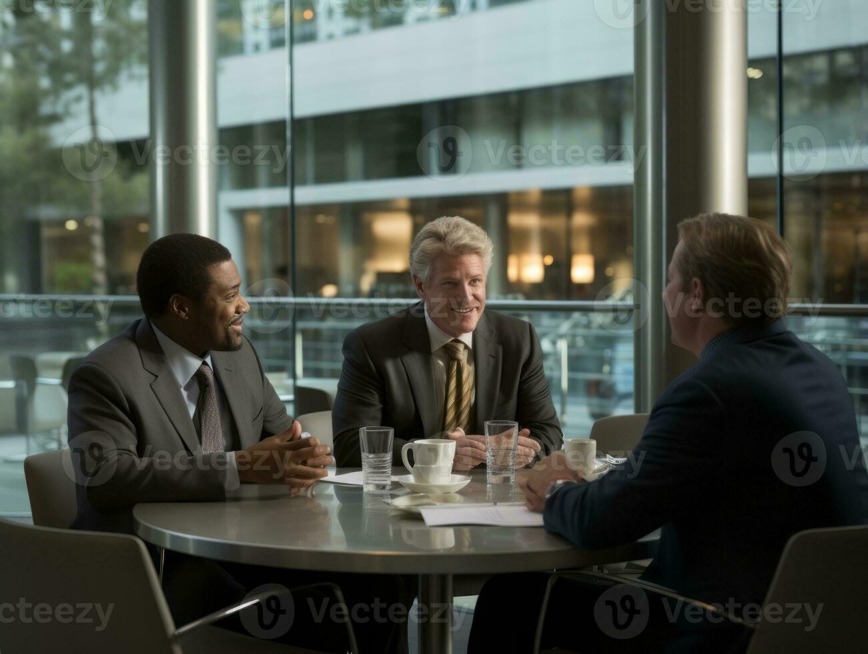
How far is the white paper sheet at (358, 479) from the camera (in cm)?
217.6
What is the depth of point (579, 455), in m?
2.031
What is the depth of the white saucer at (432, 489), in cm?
193.4
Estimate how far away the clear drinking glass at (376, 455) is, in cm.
197.7
